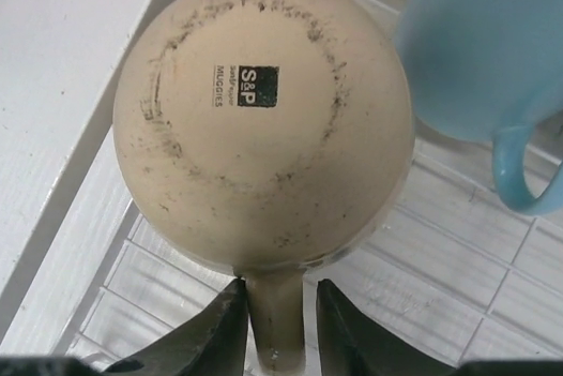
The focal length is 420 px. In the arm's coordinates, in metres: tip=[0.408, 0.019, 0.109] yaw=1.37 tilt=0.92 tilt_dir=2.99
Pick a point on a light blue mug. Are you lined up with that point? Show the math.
Light blue mug: pixel (500, 54)
Where the gripper would land, going straight down: (282, 287)
Gap right in the picture ≈ 0.068 m
Gap up in the picture ≈ 0.073 m
Picture right, in the arm's axes = (cos(yaw), sin(yaw)) = (cos(1.37), sin(1.37)) = (0.199, 0.980)
Picture up, in the arm's axes = (-sin(yaw), cos(yaw)) = (-0.980, 0.199)
Move = gap right × picture right + gap up × picture up = 0.068 × (0.199, 0.980) + 0.073 × (-0.980, 0.199) = (-0.058, 0.081) m
Goal = tip + move = (0.408, 0.019) + (-0.058, 0.081) = (0.350, 0.100) m
Length of the move = √((-0.058)² + 0.081²) = 0.100 m
Lined up (within 0.02 m)? 0.100 ≥ 0.02, so no
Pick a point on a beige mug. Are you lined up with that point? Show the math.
Beige mug: pixel (264, 118)
Where the gripper would land, going straight down: (282, 287)
Gap right in the picture ≈ -0.002 m
Gap up in the picture ≈ 0.049 m
Picture right, in the arm's axes = (cos(yaw), sin(yaw)) = (cos(1.37), sin(1.37)) = (0.199, 0.980)
Picture up, in the arm's axes = (-sin(yaw), cos(yaw)) = (-0.980, 0.199)
Move = gap right × picture right + gap up × picture up = -0.002 × (0.199, 0.980) + 0.049 × (-0.980, 0.199) = (-0.048, 0.008) m
Goal = tip + move = (0.408, 0.019) + (-0.048, 0.008) = (0.360, 0.027) m
Length of the move = √((-0.048)² + 0.008²) = 0.049 m
Lined up (within 0.02 m)? 0.049 ≥ 0.02, so no
